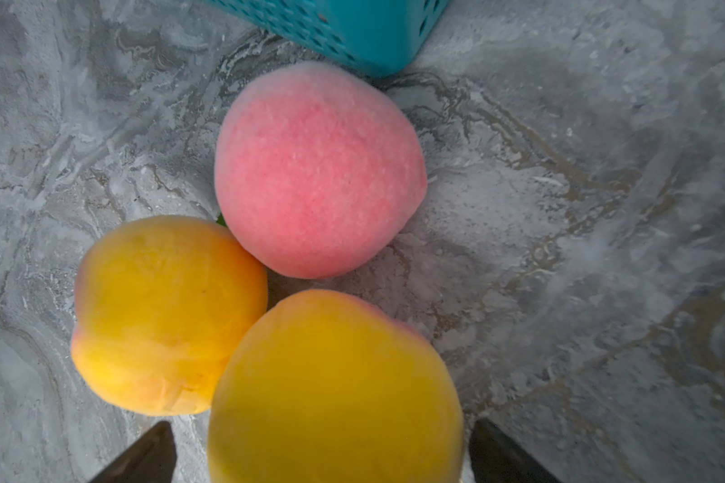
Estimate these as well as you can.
Operator: Which way to the teal basket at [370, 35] from the tool tip, left or right?
Robot: Right.
Operator: find the forward offset of the teal basket from the fingertips along the gripper's pointing direction
Robot: 8.3 cm.
Operator: How far do you have to raise or lower the gripper, in its own frame, to point straight at the teal basket?
Robot: Up: 11.0 cm.
